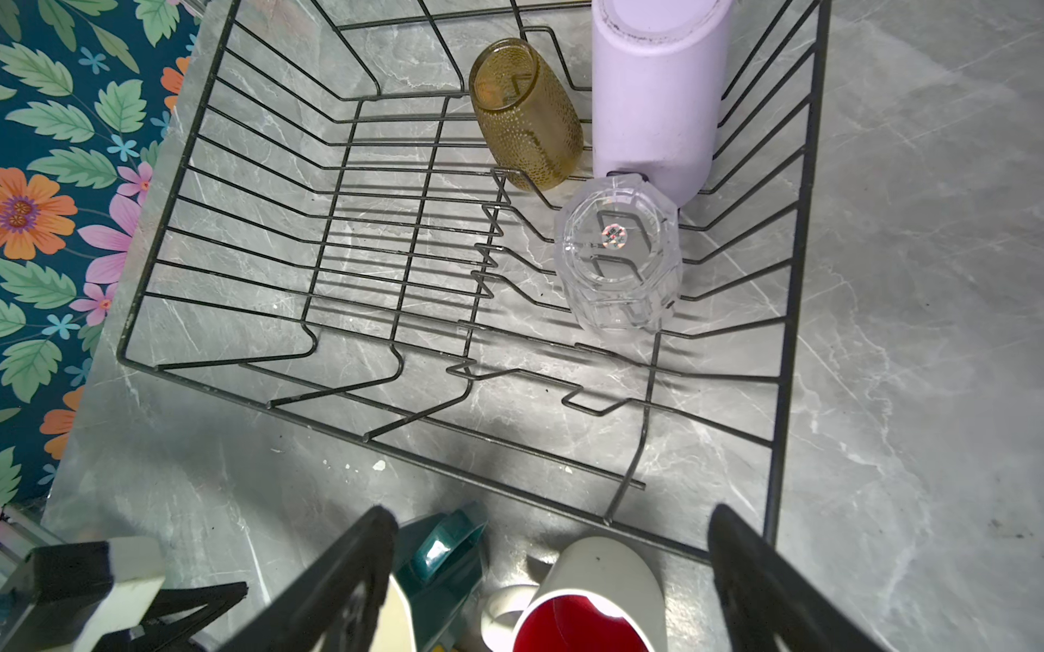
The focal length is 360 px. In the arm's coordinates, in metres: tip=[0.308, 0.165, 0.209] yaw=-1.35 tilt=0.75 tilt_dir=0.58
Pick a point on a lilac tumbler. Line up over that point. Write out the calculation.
Lilac tumbler: pixel (661, 42)
Spot straight below the gripper: (625, 445)
Gap right in the image ≈ 0.039 m
Gap up in the image ≈ 0.166 m
Image right, in the arm's axes = (cos(yaw), sin(yaw)) = (cos(-1.35), sin(-1.35)) = (0.219, -0.976)
Image up, in the arm's axes = (-sin(yaw), cos(yaw)) = (0.976, 0.219)
Move = gap right · image right + gap up · image up = 0.039 · (0.219, -0.976) + 0.166 · (0.976, 0.219) = (0.171, -0.002) m
Goal = tip + move = (0.308, 0.165) + (0.171, -0.002) = (0.479, 0.163) m
Length of the move = √(0.171² + (-0.002)²) = 0.171 m
Lined up before moving (within 0.02 m)? 0.171 ≥ 0.02, so no
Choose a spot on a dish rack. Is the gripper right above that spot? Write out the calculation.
Dish rack: pixel (367, 293)
Spot straight below the gripper: (625, 445)
Gap right in the image ≈ -0.248 m
Gap up in the image ≈ 0.131 m
Image right, in the arm's axes = (cos(yaw), sin(yaw)) = (cos(-1.35), sin(-1.35)) = (0.219, -0.976)
Image up, in the arm's axes = (-sin(yaw), cos(yaw)) = (0.976, 0.219)
Move = gap right · image right + gap up · image up = -0.248 · (0.219, -0.976) + 0.131 · (0.976, 0.219) = (0.074, 0.271) m
Goal = tip + move = (0.308, 0.165) + (0.074, 0.271) = (0.382, 0.436) m
Length of the move = √(0.074² + 0.271²) = 0.281 m
Lined up (within 0.02 m)? 0.281 ≥ 0.02, so no
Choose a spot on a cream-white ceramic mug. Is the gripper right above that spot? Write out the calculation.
Cream-white ceramic mug: pixel (571, 623)
Spot straight below the gripper: (625, 445)
Gap right in the image ≈ -0.041 m
Gap up in the image ≈ -0.112 m
Image right, in the arm's axes = (cos(yaw), sin(yaw)) = (cos(-1.35), sin(-1.35)) = (0.219, -0.976)
Image up, in the arm's axes = (-sin(yaw), cos(yaw)) = (0.976, 0.219)
Move = gap right · image right + gap up · image up = -0.041 · (0.219, -0.976) + (-0.112) · (0.976, 0.219) = (-0.118, 0.015) m
Goal = tip + move = (0.308, 0.165) + (-0.118, 0.015) = (0.190, 0.180) m
Length of the move = √((-0.118)² + 0.015²) = 0.119 m
Lined up (within 0.02 m)? 0.119 ≥ 0.02, so no
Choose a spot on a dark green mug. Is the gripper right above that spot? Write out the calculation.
Dark green mug: pixel (436, 566)
Spot straight below the gripper: (625, 445)
Gap right in the image ≈ -0.095 m
Gap up in the image ≈ -0.054 m
Image right, in the arm's axes = (cos(yaw), sin(yaw)) = (cos(-1.35), sin(-1.35)) = (0.219, -0.976)
Image up, in the arm's axes = (-sin(yaw), cos(yaw)) = (0.976, 0.219)
Move = gap right · image right + gap up · image up = -0.095 · (0.219, -0.976) + (-0.054) · (0.976, 0.219) = (-0.074, 0.081) m
Goal = tip + move = (0.308, 0.165) + (-0.074, 0.081) = (0.234, 0.246) m
Length of the move = √((-0.074)² + 0.081²) = 0.110 m
Lined up (within 0.02 m)? 0.110 ≥ 0.02, so no
